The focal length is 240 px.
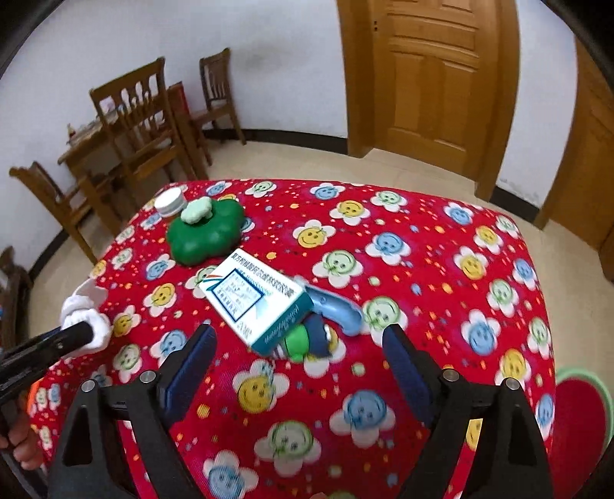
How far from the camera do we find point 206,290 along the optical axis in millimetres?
175

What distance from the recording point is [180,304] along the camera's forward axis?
0.198m

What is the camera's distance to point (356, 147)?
1.415 metres

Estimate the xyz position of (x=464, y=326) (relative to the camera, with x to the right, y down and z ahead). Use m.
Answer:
(0.127, 0.050, 0.148)

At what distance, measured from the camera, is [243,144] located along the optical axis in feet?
6.081

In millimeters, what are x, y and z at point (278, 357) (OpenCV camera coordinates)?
(-16, 64, 151)

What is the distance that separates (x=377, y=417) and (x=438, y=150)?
162.0 centimetres

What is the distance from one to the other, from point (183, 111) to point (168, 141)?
25.9 cm

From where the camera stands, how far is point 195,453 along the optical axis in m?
0.111

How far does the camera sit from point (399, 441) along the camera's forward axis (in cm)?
10.7

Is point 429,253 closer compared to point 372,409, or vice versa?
point 372,409

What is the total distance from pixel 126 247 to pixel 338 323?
11.78 inches

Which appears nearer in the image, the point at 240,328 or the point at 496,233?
the point at 240,328

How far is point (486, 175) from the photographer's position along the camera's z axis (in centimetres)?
96.8

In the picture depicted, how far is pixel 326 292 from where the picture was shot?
164mm

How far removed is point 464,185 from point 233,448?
161.0cm

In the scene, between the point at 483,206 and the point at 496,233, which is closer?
the point at 496,233

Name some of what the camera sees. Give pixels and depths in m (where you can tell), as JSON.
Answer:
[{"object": "red bin", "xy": [580, 407]}, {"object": "box", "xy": [253, 296], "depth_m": 0.154}]
